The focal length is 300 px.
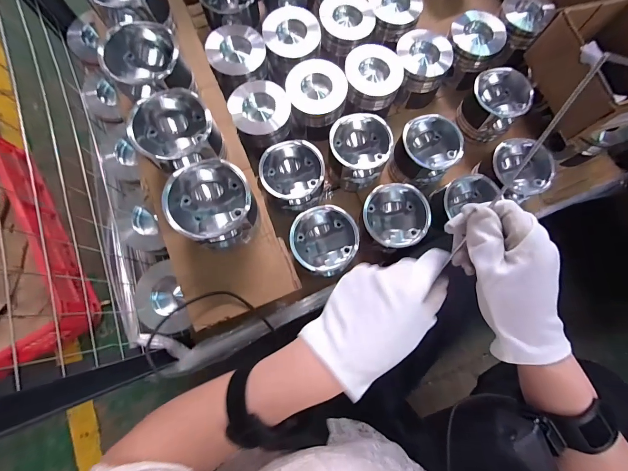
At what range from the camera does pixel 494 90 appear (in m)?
0.611

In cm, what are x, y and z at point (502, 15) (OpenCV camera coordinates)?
(40.7, -47.2, 63.9)

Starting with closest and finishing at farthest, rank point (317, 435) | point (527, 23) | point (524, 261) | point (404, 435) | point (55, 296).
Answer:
point (524, 261), point (317, 435), point (404, 435), point (527, 23), point (55, 296)

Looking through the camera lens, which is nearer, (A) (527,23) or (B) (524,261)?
(B) (524,261)

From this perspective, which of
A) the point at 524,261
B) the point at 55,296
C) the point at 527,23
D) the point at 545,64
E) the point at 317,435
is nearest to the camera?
the point at 524,261

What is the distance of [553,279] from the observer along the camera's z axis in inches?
8.86

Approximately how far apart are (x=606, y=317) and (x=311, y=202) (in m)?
0.937

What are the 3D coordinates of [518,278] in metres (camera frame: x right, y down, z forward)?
(0.150, 0.032, 0.213)

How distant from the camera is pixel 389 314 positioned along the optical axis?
229 mm

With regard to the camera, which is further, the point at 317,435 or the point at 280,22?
the point at 280,22

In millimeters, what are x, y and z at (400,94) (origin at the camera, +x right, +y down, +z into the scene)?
(190, -303, 647)

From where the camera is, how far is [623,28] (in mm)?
531

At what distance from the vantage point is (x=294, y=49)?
60.7 cm

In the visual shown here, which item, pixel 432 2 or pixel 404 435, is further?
pixel 432 2

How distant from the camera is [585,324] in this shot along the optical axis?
87.6 centimetres

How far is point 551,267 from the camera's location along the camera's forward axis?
221mm

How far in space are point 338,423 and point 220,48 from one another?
2.174ft

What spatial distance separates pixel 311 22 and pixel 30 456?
123.2cm

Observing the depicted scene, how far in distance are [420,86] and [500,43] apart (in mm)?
183

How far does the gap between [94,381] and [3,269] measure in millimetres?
768

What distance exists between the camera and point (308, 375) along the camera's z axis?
0.246 meters

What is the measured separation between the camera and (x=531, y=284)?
214mm

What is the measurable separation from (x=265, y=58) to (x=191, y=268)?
435 mm
